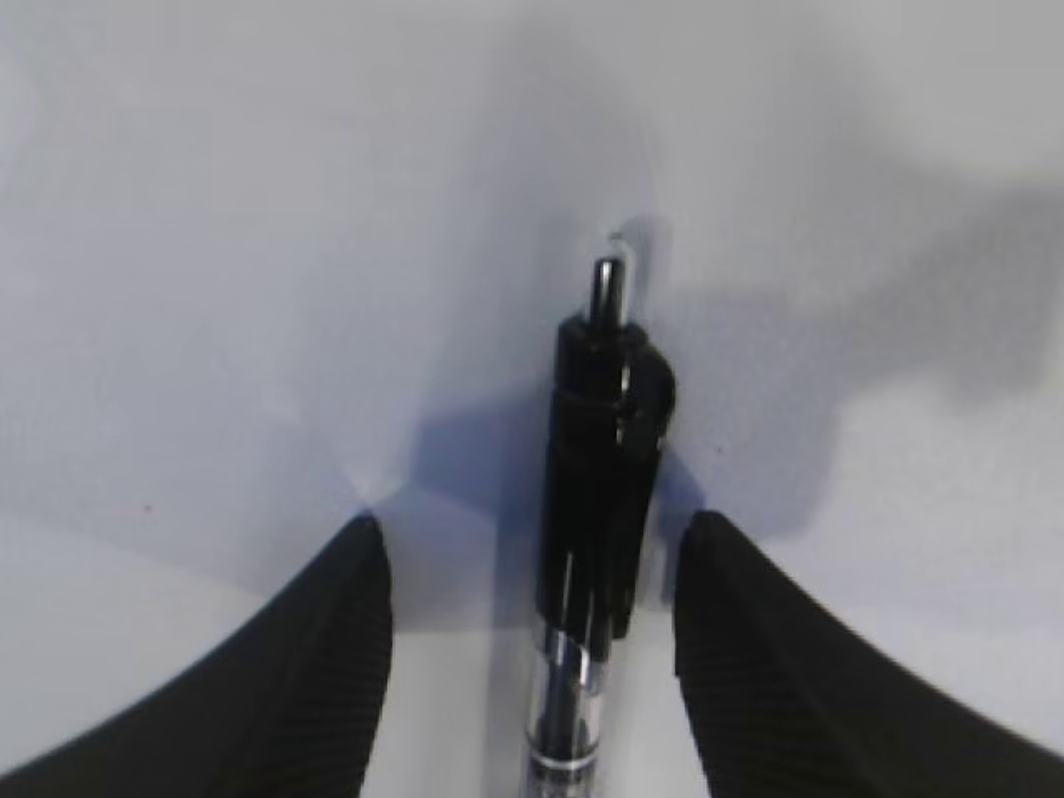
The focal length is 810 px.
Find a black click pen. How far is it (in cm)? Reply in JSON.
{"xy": [615, 386], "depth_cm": 10.0}
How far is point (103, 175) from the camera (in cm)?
9.7
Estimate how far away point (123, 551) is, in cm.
11.6
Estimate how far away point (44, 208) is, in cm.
9.8
